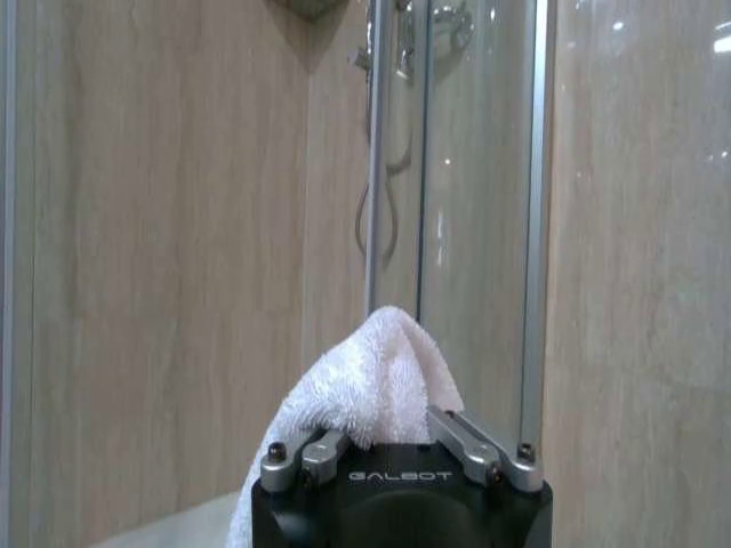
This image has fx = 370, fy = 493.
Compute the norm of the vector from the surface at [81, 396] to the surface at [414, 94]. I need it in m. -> 1.017 m
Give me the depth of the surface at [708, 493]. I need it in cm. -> 57.6 cm
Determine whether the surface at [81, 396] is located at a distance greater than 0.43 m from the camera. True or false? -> true
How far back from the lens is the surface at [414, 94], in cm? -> 101.2 cm
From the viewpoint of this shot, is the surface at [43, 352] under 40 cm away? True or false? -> false
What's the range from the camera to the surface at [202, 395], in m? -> 1.092 m
